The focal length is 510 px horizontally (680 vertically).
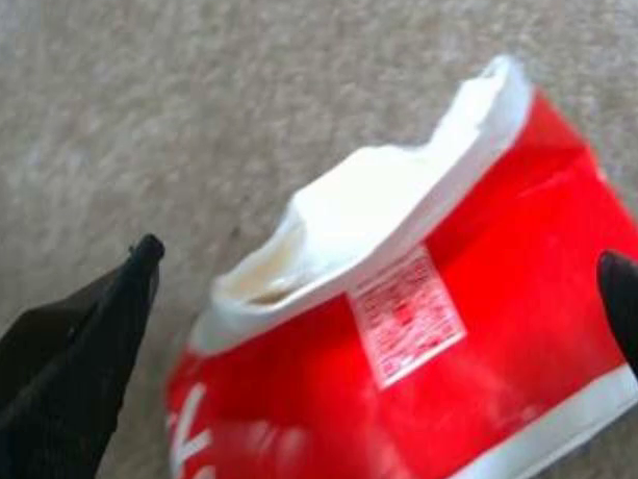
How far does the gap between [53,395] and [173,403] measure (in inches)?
3.16

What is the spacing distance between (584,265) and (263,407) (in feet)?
0.323

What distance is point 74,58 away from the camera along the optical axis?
0.253 m

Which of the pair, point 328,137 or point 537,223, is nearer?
point 537,223

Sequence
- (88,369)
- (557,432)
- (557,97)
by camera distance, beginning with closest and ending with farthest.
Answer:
(88,369)
(557,432)
(557,97)

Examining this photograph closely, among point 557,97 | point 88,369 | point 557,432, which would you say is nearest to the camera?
point 88,369

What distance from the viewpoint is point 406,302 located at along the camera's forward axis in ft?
0.493

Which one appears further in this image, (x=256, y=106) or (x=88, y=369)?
(x=256, y=106)

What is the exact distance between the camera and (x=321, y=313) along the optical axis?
154 millimetres

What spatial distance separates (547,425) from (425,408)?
1.27 inches

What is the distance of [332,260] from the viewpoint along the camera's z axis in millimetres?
149

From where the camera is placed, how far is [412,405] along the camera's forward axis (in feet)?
0.456

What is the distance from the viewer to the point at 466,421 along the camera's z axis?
135 mm

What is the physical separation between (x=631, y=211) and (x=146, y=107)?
0.641ft

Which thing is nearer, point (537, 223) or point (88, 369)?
point (88, 369)

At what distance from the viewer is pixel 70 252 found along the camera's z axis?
212 mm

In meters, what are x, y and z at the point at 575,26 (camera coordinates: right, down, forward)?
(0.099, -0.062, 0.196)

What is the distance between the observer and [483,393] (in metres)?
0.136

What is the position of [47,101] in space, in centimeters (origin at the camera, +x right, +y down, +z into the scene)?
(-12.7, -4.8, 24.7)

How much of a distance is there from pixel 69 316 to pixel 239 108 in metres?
0.134

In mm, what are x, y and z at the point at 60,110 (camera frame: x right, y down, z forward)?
(-119, -44, 242)

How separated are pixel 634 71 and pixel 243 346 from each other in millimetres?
158

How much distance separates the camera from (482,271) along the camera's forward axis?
0.148 meters
